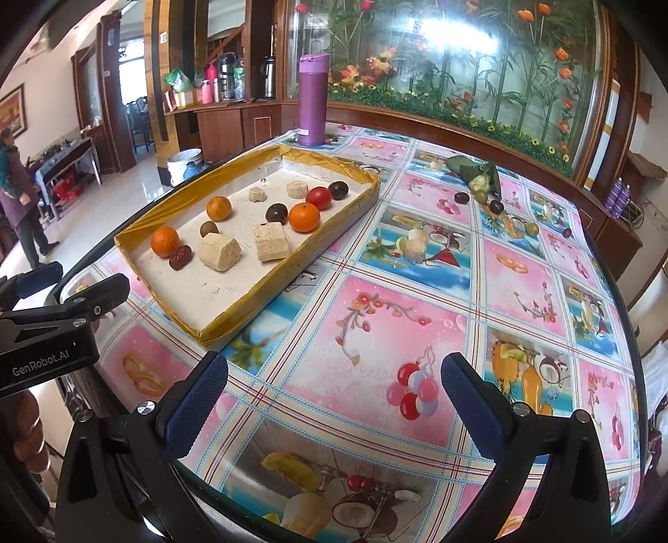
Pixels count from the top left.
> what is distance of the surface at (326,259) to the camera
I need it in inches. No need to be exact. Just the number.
10
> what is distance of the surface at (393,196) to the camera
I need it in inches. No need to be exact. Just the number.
14
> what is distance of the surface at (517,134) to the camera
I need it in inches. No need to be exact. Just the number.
37
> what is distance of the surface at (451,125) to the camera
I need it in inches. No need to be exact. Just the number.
41
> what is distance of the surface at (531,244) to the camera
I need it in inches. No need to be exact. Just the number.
13
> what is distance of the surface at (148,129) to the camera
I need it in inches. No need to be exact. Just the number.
112
